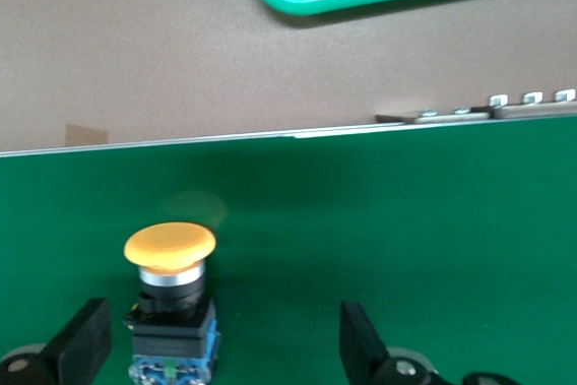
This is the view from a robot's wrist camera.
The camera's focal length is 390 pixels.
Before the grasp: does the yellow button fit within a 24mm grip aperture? No
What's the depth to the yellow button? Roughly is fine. 171mm.
